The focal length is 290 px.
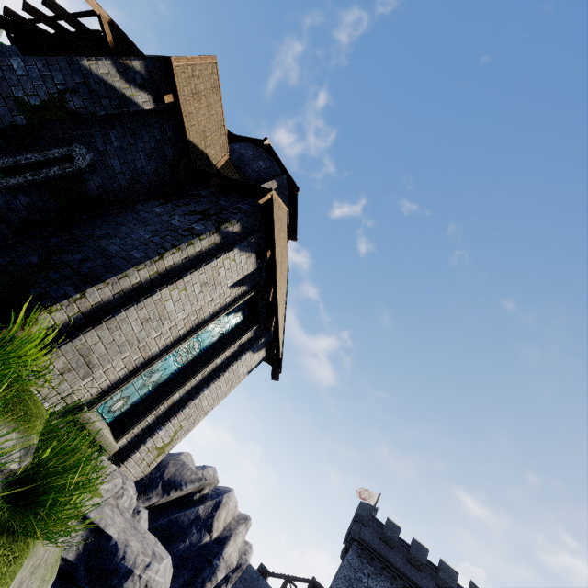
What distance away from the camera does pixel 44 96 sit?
570cm

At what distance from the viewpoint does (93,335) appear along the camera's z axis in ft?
17.1

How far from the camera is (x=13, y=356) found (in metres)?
2.98

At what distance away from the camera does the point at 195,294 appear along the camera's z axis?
6770 millimetres

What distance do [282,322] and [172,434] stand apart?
529 cm

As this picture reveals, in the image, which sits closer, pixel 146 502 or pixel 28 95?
pixel 28 95

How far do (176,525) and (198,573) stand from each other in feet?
4.23

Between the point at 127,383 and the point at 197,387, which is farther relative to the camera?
the point at 197,387

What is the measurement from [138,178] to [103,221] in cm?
166

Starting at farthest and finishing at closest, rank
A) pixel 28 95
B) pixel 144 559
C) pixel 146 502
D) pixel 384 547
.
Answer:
pixel 384 547 > pixel 146 502 > pixel 28 95 > pixel 144 559

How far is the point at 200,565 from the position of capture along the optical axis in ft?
26.5

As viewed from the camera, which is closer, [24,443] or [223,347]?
[24,443]

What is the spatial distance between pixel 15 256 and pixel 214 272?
381cm

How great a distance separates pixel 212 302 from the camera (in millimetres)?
7664

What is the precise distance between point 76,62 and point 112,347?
226 inches

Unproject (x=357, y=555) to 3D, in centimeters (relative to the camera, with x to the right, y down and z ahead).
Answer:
(582, 2384, 2681)

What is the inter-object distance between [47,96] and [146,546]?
8.69 m

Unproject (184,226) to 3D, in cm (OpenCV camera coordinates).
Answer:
(-255, -157, 682)

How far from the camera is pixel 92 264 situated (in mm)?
5602

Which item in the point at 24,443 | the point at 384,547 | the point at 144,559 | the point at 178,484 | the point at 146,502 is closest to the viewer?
the point at 24,443

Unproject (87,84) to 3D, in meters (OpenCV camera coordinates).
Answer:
(-4.31, -4.38, 6.14)

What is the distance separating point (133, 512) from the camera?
6.68 metres

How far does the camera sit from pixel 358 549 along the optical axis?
27109 mm
